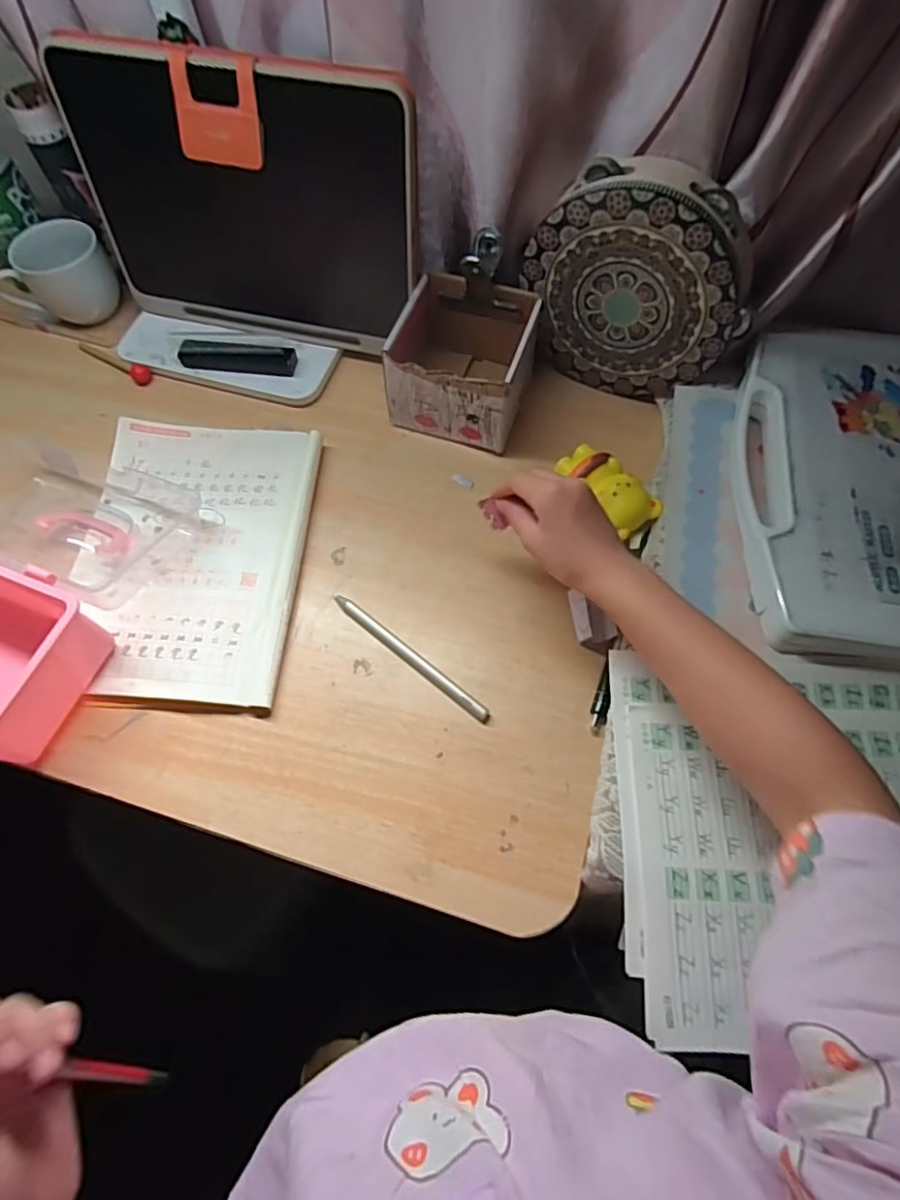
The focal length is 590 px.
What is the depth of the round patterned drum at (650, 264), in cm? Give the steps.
Opposite edges: (636, 156), (636, 399)
True size across the line of sight ≈ 19.7 cm
Apparent size = 399 - 156 = 243 px
Depth = focal length × true size / apparent size = 590 × 19.7 / 243 = 47.8 cm
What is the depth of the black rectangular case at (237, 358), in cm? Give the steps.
Opposite edges: (176, 353), (297, 362)
True size across the line of sight ≈ 11.6 cm
Apparent size = √((297 - 176)² + (362 - 353)²) = 121 px
Depth = focal length × true size / apparent size = 590 × 11.6 / 121 = 56.6 cm
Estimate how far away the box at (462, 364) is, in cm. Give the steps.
Opposite edges: (499, 286), (455, 443)
True size across the line of sight ≈ 14.4 cm
Apparent size = √((499 - 455)² + (443 - 286)²) = 163 px
Depth = focal length × true size / apparent size = 590 × 14.4 / 163 = 52.1 cm
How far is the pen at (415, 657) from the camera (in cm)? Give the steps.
Opposite edges: (334, 596), (489, 721)
True size across the line of sight ≈ 15.0 cm
Apparent size = √((489 - 334)² + (721 - 596)²) = 199 px
Depth = focal length × true size / apparent size = 590 × 15.0 / 199 = 44.5 cm
